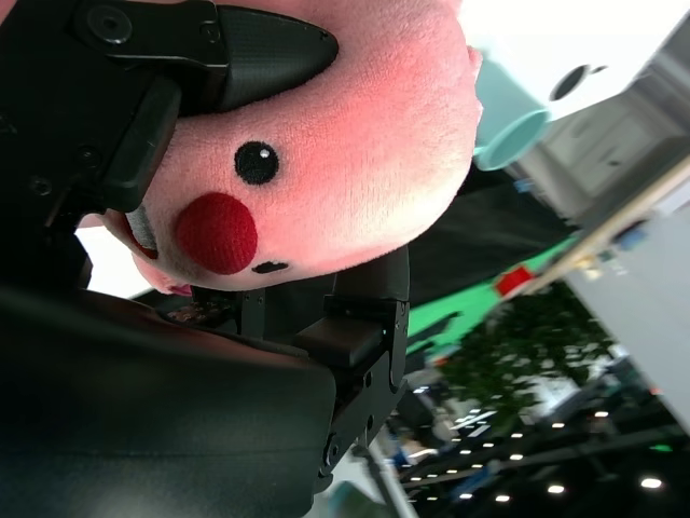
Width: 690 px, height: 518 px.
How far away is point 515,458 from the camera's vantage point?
13.635 feet

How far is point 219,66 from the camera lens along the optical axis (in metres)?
0.073

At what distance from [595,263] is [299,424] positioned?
2.687m

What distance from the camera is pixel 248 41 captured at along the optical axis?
7.7cm

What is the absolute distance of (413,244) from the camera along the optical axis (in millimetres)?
942

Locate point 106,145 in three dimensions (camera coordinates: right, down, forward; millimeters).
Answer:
(-36, -17, 63)

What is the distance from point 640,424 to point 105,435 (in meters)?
4.762

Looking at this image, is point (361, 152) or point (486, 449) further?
point (486, 449)

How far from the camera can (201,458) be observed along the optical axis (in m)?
0.061

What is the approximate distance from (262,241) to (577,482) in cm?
486.8

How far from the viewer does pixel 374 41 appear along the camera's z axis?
88 mm

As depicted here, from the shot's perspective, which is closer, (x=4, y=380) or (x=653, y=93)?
(x=4, y=380)

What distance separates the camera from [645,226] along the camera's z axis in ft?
6.801

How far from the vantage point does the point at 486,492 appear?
4078 mm

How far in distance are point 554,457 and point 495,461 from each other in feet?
1.811

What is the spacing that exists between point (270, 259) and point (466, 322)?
4.470 feet

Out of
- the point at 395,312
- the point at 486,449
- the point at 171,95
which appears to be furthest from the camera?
the point at 486,449

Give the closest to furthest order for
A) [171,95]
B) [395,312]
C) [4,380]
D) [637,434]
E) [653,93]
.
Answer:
[4,380], [171,95], [395,312], [653,93], [637,434]

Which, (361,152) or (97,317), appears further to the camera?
(361,152)

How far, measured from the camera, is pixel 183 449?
0.058 metres

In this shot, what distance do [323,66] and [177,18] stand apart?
2.9cm

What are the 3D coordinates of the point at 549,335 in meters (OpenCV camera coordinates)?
(2.085, 0.755, 4.383)

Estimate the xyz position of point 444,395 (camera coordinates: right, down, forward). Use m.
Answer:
(0.989, 1.363, 4.343)
